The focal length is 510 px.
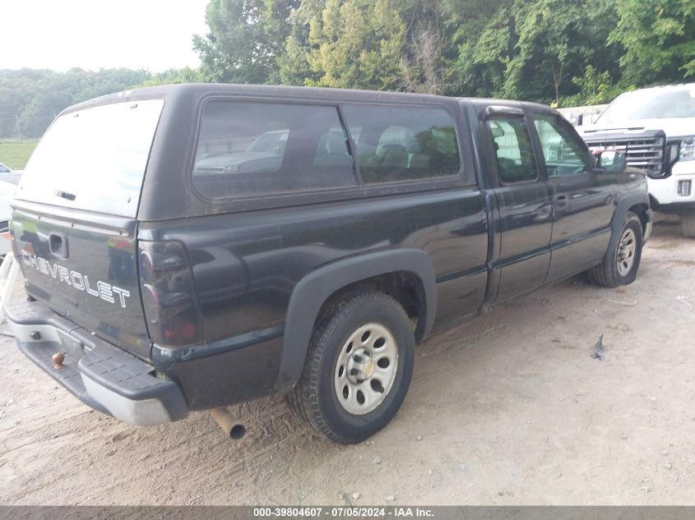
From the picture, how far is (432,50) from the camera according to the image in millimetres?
24359

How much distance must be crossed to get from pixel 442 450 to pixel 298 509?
0.86 meters

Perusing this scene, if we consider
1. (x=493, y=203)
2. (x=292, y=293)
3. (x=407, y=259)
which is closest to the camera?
(x=292, y=293)

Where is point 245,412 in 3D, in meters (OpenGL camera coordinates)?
(-0.65, -0.98, -3.30)

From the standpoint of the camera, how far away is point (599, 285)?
5.29m

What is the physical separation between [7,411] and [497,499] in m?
3.16

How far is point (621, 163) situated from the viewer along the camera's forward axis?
488 centimetres

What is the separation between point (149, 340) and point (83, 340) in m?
0.61

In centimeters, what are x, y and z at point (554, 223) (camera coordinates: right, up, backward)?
(164, 29, -406)

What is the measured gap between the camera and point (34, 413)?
3.40 meters

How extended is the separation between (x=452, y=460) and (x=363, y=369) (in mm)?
683

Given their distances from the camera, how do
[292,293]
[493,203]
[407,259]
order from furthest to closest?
[493,203], [407,259], [292,293]

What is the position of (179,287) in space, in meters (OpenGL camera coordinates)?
(-0.69, -0.11, -2.11)

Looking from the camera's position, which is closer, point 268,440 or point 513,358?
point 268,440

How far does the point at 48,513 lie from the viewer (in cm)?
252

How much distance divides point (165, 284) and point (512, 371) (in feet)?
8.56

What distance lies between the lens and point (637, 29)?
1496 cm

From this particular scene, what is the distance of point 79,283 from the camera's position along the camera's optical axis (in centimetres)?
258

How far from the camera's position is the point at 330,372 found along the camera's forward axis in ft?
8.75

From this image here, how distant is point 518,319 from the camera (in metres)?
4.66

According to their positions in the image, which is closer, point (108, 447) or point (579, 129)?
point (108, 447)

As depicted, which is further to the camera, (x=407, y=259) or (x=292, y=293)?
(x=407, y=259)

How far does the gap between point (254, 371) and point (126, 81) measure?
5055 cm
